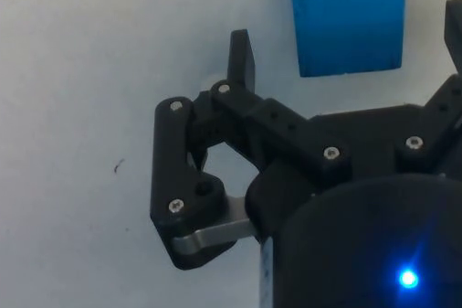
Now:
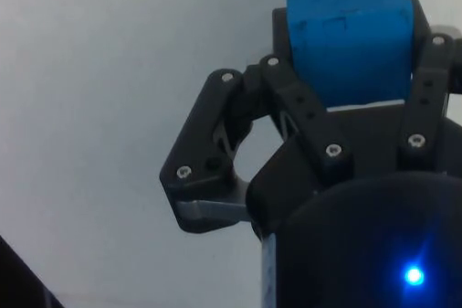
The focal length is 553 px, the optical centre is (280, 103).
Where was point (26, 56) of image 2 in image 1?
out of view
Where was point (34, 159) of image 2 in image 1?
out of view
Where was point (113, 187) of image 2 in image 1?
out of view
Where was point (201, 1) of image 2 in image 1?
out of view
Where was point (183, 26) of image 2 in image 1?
out of view
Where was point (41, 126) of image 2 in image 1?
out of view
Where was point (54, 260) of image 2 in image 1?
out of view
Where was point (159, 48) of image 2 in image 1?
out of view
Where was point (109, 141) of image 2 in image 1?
out of view
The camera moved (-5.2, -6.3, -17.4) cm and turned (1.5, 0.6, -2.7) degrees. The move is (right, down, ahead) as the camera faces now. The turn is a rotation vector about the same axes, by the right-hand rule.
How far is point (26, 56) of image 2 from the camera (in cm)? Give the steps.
In image 1: out of view, so can't triangulate
Depth by eye ≈ 43.5 cm
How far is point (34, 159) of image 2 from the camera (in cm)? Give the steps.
In image 1: out of view, so can't triangulate
Depth by eye ≈ 50.6 cm
